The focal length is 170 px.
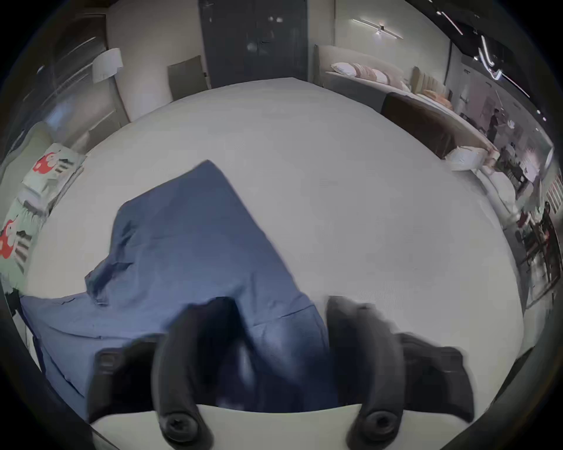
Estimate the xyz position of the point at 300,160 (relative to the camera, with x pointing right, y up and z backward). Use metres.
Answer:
(0.025, 0.085, -0.205)

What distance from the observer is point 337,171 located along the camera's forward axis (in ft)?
0.636

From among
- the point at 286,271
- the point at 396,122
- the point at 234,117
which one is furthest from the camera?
the point at 396,122

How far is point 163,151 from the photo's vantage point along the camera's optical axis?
25.3cm

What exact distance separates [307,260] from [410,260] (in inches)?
4.04

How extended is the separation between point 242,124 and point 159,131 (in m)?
0.283

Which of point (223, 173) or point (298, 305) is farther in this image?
point (223, 173)

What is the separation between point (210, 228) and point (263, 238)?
4.7 centimetres

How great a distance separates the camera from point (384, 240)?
13.9 centimetres

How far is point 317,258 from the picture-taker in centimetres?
13.1

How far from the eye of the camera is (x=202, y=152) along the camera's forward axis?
0.756 ft

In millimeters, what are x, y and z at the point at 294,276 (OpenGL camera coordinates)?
(10, -38, -122)

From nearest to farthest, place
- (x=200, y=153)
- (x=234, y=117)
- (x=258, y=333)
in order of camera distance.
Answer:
(x=258, y=333) → (x=200, y=153) → (x=234, y=117)

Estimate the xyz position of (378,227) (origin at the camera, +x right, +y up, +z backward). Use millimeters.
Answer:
(96, -2, -147)

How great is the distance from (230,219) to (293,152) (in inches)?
5.33

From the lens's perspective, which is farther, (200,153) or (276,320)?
(200,153)

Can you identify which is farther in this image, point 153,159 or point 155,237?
point 153,159

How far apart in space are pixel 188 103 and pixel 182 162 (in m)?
0.577

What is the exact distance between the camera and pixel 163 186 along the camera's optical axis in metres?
0.179

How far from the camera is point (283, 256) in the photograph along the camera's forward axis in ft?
0.431

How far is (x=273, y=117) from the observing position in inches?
11.92

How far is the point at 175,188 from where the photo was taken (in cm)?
17.6

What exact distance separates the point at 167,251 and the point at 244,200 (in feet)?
0.300
